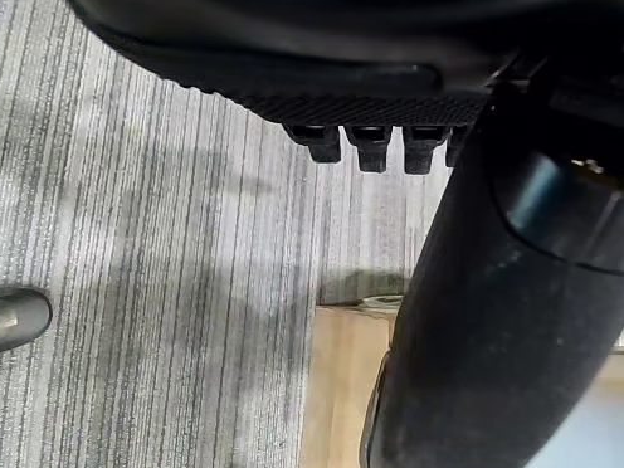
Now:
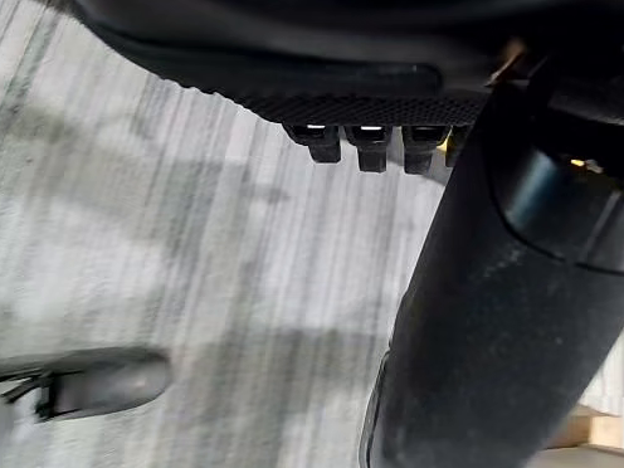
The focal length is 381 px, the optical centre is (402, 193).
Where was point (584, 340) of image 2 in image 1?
on the gripper
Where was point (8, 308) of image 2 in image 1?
out of view
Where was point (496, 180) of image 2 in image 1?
on the gripper
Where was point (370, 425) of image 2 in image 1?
on the gripper
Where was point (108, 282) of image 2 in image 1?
out of view
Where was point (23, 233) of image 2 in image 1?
out of view
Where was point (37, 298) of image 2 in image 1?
out of view
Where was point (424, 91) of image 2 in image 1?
on the gripper
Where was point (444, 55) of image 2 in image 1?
on the gripper
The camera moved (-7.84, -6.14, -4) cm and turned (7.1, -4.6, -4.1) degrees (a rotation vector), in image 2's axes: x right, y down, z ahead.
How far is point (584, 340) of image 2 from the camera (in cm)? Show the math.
Match in image 1: it moves with the camera, so can't triangulate
Depth by eye ≈ 6.9 cm
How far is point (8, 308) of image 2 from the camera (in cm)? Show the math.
Match in image 1: out of view, so can't triangulate
Depth by eye ≈ 39.8 cm
